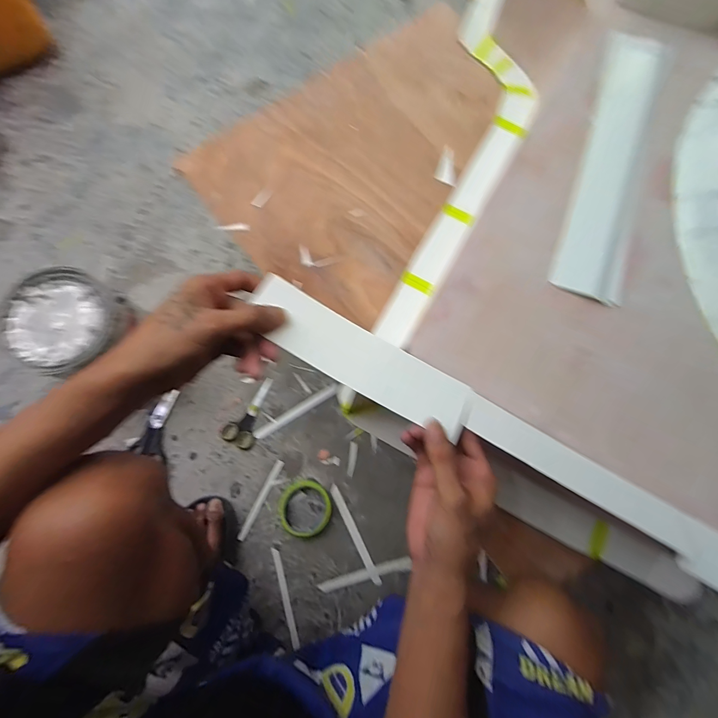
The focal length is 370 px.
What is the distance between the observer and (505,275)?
15.32 inches

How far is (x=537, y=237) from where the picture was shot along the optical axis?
0.393m

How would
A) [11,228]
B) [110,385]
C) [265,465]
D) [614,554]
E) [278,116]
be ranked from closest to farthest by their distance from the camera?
[110,385] → [614,554] → [278,116] → [265,465] → [11,228]

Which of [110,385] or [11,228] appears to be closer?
[110,385]

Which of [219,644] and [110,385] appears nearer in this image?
[110,385]

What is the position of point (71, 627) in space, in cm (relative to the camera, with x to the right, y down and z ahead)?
(-20.7, 19.3, 26.6)

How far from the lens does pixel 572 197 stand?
0.401m

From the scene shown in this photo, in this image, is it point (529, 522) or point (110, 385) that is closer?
point (110, 385)

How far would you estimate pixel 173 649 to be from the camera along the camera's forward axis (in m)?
0.327

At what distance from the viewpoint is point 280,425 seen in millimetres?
715

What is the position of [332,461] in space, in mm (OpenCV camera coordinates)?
(-51, 194, 702)

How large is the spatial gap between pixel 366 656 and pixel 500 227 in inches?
19.19

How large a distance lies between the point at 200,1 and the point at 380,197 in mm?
870

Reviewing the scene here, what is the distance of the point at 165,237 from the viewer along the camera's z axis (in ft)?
2.558

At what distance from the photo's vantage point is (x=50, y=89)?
888 mm

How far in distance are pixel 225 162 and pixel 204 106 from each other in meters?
0.464

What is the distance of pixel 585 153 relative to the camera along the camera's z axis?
0.418m

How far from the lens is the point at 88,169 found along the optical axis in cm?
81.6

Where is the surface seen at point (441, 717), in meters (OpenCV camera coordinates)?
(0.064, 0.276, 0.285)

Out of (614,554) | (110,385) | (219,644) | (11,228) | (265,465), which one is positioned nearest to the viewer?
(110,385)

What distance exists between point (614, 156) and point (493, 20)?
1.239 ft

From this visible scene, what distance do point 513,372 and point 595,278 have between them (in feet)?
0.433

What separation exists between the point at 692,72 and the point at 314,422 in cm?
74.6
